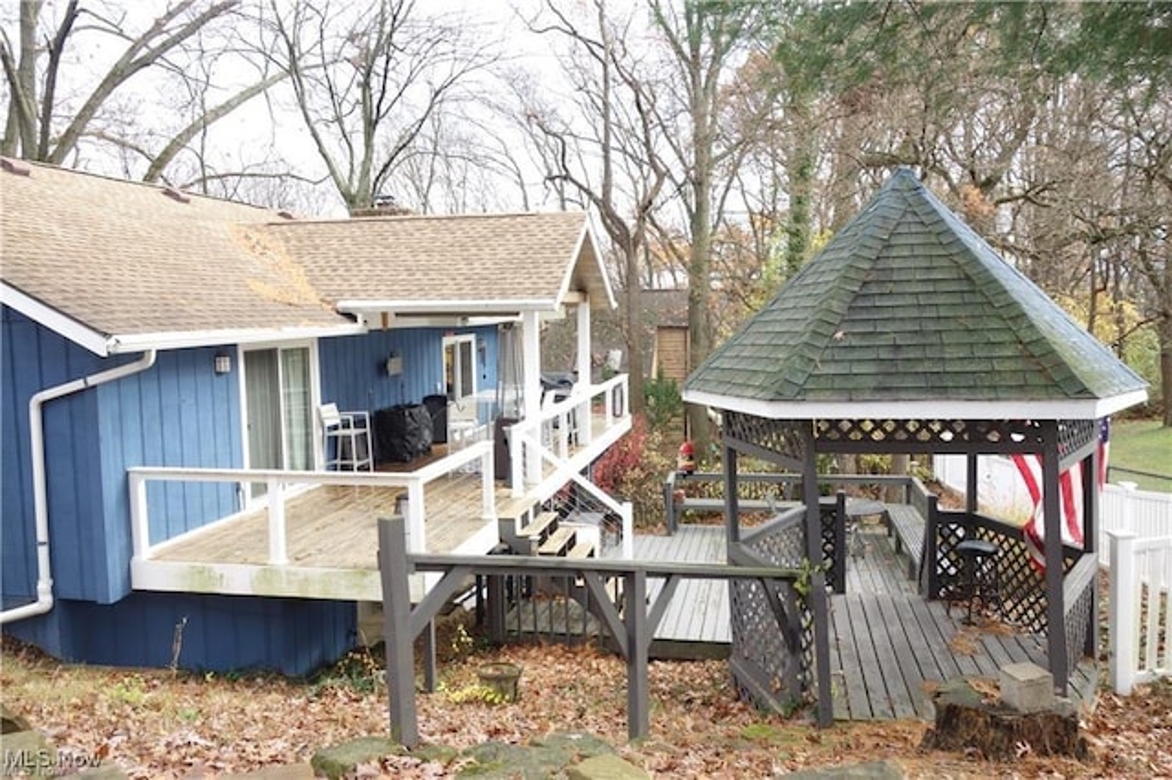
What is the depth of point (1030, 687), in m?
4.87
